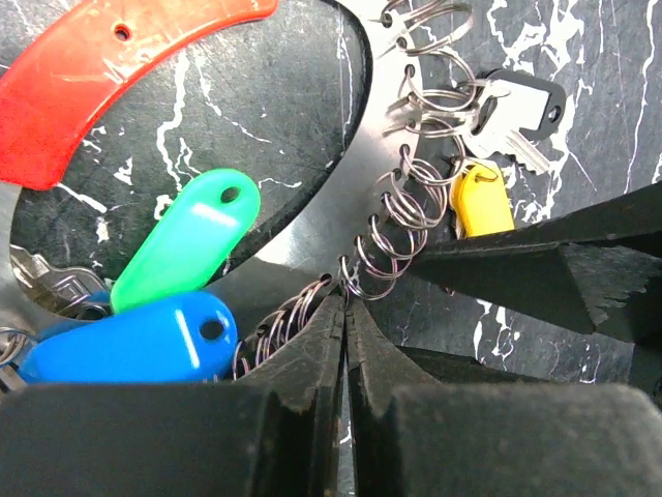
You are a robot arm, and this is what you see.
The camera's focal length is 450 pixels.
If you cut out the green key at (208, 220) and the yellow key at (482, 204) and pasted them in a row reversing their left-to-right order, which would be leftmost, the yellow key at (482, 204) or the green key at (208, 220)?
Answer: the yellow key
Suppose both were swapped for identical balls at the same spots. Which ball would appear larger, the yellow key at (482, 204) or the blue key at (168, 342)?
Answer: the blue key
If this photo were flipped horizontally, left to right, would the yellow key at (482, 204) be on the left or right side of the green key at (208, 220)?
Answer: left
If the photo were rotated 90 degrees clockwise, which would be further right: the yellow key at (482, 204) or the blue key at (168, 342)?
Answer: the yellow key
